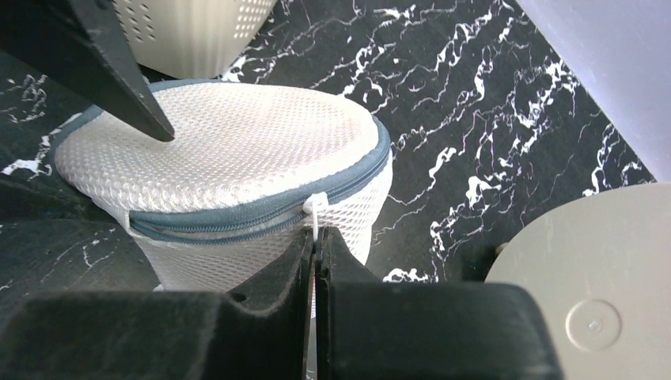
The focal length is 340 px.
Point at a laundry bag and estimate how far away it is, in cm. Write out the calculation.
Pixel: (271, 166)
Edge pixels: (73, 185), (389, 185)
Apparent size = 389 − 73 = 316 px
Physical size ≈ 13.0 cm
Distance from the camera = focal length × physical size ÷ apparent size = 340 × 13.0 ÷ 316 = 14.0 cm
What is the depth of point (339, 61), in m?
0.36
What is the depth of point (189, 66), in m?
0.27
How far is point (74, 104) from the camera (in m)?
0.27
